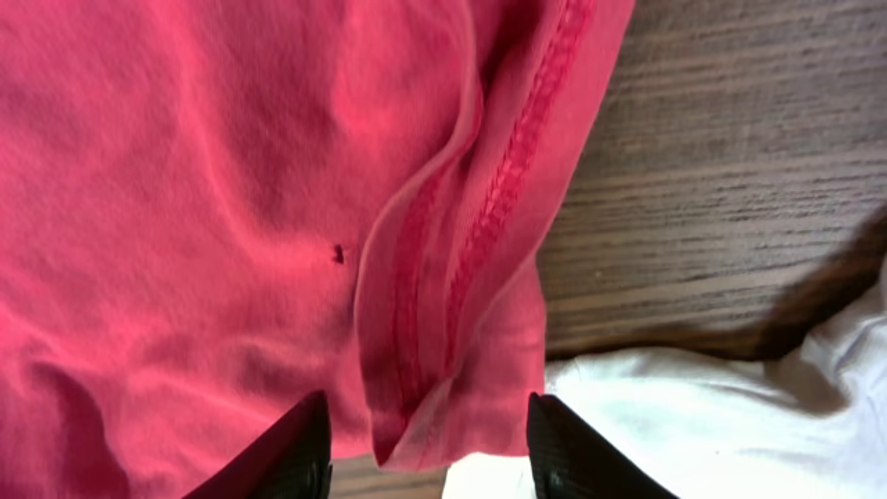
The along-axis distance from the fingertips to the red fabric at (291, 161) works out to 1 inch.
For a straight-on approach to the red fabric, shift the end effector 1 inch to the left and 2 inches up.
